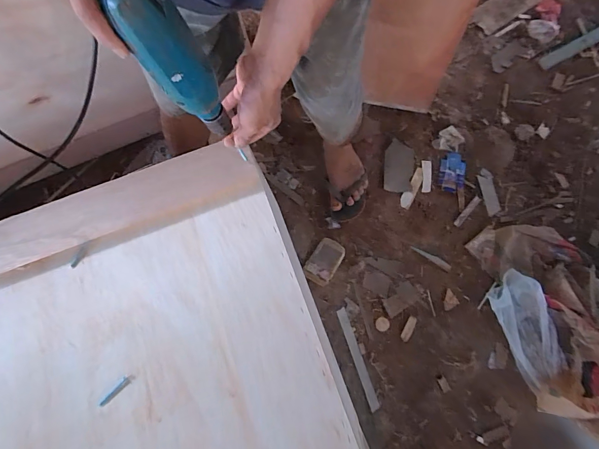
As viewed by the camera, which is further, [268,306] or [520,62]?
[520,62]

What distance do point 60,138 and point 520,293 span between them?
1220mm

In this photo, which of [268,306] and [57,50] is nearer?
[268,306]

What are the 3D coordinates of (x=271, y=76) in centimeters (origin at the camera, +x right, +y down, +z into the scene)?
(-3.2, -17.6, 42.8)

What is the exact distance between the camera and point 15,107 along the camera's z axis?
0.812m

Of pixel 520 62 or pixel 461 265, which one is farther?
pixel 520 62

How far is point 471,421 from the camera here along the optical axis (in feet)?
2.855

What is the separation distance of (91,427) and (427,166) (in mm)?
947

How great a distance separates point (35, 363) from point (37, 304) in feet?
0.278

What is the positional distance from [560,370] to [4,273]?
117.5cm

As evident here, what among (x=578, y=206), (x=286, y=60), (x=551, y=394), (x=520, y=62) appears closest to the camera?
(x=286, y=60)

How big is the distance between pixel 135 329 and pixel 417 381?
693 millimetres

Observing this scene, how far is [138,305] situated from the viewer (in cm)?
55.7

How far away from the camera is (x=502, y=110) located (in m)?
1.041

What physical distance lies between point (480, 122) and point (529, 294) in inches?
20.34

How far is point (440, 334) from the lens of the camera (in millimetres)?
917

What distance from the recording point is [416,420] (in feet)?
2.881

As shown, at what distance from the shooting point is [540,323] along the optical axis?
35.12 inches

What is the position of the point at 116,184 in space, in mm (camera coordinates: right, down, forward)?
(-287, -63, 585)

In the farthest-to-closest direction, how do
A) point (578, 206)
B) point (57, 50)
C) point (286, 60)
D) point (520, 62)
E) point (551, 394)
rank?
point (520, 62)
point (578, 206)
point (551, 394)
point (57, 50)
point (286, 60)

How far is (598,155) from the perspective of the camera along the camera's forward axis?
3.301 ft

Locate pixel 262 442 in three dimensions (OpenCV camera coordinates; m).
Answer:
(-0.049, 0.301, 0.497)

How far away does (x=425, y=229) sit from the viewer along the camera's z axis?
982 mm
